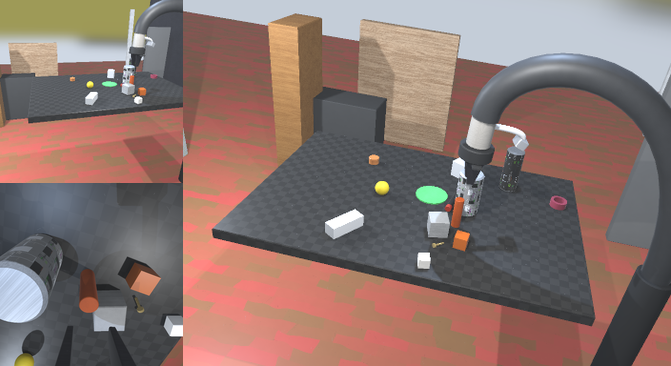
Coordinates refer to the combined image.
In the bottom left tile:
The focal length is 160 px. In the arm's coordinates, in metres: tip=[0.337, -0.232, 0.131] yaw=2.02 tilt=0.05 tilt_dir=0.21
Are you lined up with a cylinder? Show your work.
Cylinder: pixel (88, 292)
Going straight down, the gripper lands at: (87, 268)
Gap right in the image ≈ 0.000 m
Gap up in the image ≈ -0.001 m
Image right, in the arm's axes = (cos(yaw), sin(yaw)) = (cos(2.02), sin(2.02)) = (-0.434, 0.901)
Image up, in the arm's axes = (-sin(yaw), cos(yaw)) = (-0.901, -0.434)
Move = gap right × image right + gap up × image up = 0.000 × (-0.434, 0.901) + (-0.001) × (-0.901, -0.434) = (0.001, 0.000) m
Target = tip + move = (0.337, -0.232) + (0.001, 0.000) = (0.338, -0.232) m
Length of the move = √(0.001² + 0.000²) = 0.001 m
Lined up (within 0.02 m)? 0.001 < 0.02, so yes
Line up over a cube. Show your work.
Cube: pixel (110, 311)
Going straight down, the gripper lands at: (87, 268)
Gap right in the image ≈ 0.036 m
Gap up in the image ≈ -0.048 m
Image right, in the arm's axes = (cos(yaw), sin(yaw)) = (cos(2.02), sin(2.02)) = (-0.434, 0.901)
Image up, in the arm's axes = (-sin(yaw), cos(yaw)) = (-0.901, -0.434)
Move = gap right × image right + gap up × image up = 0.036 × (-0.434, 0.901) + (-0.048) × (-0.901, -0.434) = (0.028, 0.053) m
Target = tip + move = (0.337, -0.232) + (0.028, 0.053) = (0.365, -0.179) m
Length of the move = √(0.028² + 0.053²) = 0.060 m
Already lined up (within 0.02 m)? 0.060 ≥ 0.02, so no
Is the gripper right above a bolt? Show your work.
Bolt: pixel (139, 307)
Going straight down, the gripper lands at: (87, 268)
Gap right in the image ≈ 0.095 m
Gap up in the image ≈ -0.070 m
Image right, in the arm's axes = (cos(yaw), sin(yaw)) = (cos(2.02), sin(2.02)) = (-0.434, 0.901)
Image up, in the arm's axes = (-sin(yaw), cos(yaw)) = (-0.901, -0.434)
Move = gap right × image right + gap up × image up = 0.095 × (-0.434, 0.901) + (-0.070) × (-0.901, -0.434) = (0.022, 0.116) m
Target = tip + move = (0.337, -0.232) + (0.022, 0.116) = (0.359, -0.116) m
Length of the move = √(0.022² + 0.116²) = 0.118 m
Lined up (within 0.02 m)? 0.118 ≥ 0.02, so no
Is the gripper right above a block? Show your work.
Block: pixel (175, 326)
Going straight down, the gripper lands at: (87, 268)
Gap right in the image ≈ 0.156 m
Gap up in the image ≈ -0.093 m
Image right, in the arm's axes = (cos(yaw), sin(yaw)) = (cos(2.02), sin(2.02)) = (-0.434, 0.901)
Image up, in the arm's axes = (-sin(yaw), cos(yaw)) = (-0.901, -0.434)
Move = gap right × image right + gap up × image up = 0.156 × (-0.434, 0.901) + (-0.093) × (-0.901, -0.434) = (0.016, 0.181) m
Target = tip + move = (0.337, -0.232) + (0.016, 0.181) = (0.353, -0.051) m
Length of the move = √(0.016² + 0.181²) = 0.182 m
Lined up (within 0.02 m)? 0.182 ≥ 0.02, so no
